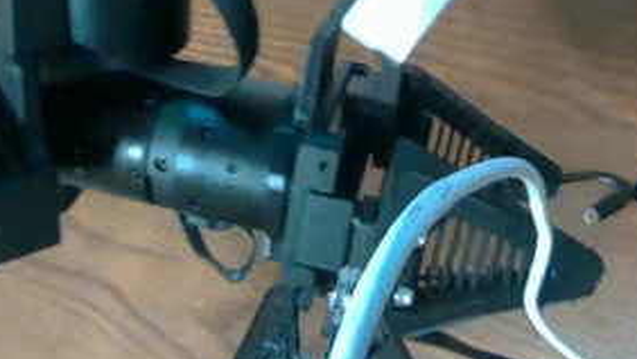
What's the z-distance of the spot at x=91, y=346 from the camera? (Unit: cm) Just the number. 73.4
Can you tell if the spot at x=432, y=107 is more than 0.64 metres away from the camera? No
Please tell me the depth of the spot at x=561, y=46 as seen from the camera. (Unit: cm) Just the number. 50.1
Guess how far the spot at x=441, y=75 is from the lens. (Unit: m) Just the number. 0.555
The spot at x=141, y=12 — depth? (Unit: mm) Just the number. 233
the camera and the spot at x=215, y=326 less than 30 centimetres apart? No
